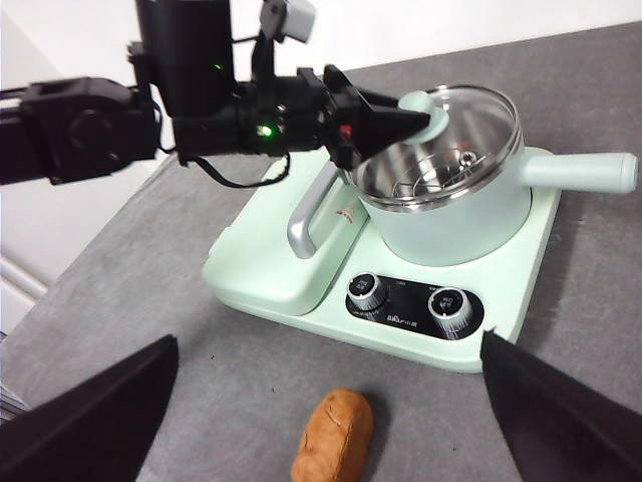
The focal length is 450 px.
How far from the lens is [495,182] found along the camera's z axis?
1.200 ft

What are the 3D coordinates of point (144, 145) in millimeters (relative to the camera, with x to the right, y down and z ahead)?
(-131, -67, 323)

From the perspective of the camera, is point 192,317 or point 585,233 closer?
point 585,233

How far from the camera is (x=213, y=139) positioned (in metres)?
0.337

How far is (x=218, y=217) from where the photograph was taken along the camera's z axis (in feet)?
2.493

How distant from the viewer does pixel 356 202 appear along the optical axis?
500 mm

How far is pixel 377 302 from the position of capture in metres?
0.425

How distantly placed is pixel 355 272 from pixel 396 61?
0.535 m

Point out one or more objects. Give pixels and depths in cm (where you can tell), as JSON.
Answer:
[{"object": "steaming rack", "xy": [441, 171]}, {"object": "potato", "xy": [333, 437], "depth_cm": 37.4}]

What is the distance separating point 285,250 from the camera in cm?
49.1

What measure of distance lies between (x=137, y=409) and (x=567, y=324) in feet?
1.283

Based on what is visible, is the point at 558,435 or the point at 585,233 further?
the point at 585,233

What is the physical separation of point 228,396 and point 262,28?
381mm

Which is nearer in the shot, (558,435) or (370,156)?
(558,435)

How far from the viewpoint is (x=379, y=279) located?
433 millimetres

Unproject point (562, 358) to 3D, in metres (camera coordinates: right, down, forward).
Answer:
(0.196, 0.100, 0.382)

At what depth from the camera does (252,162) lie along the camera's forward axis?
836 millimetres

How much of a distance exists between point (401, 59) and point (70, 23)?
894 millimetres
